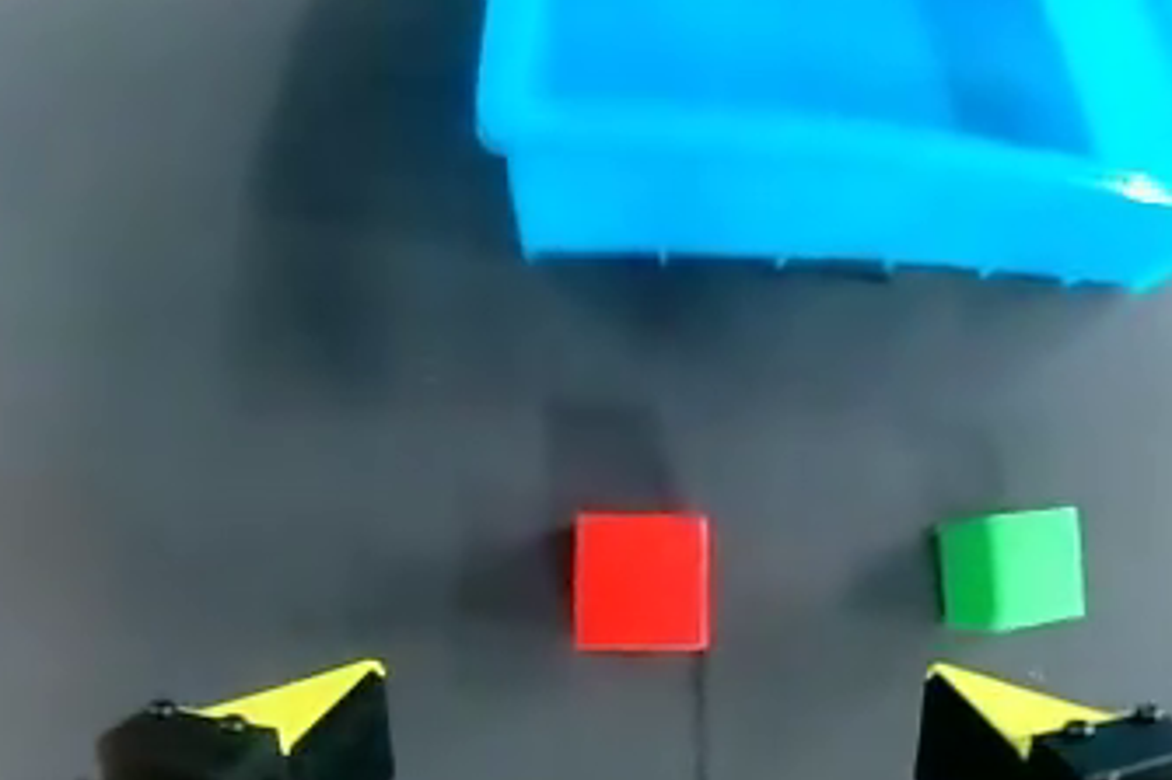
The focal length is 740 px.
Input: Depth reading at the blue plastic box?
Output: About 17.2 cm from the camera.
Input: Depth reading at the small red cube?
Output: About 15.8 cm from the camera.
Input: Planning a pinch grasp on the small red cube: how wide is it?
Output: Best guess: 3.1 cm.
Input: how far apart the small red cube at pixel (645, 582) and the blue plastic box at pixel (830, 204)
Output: The distance is about 10.0 cm.
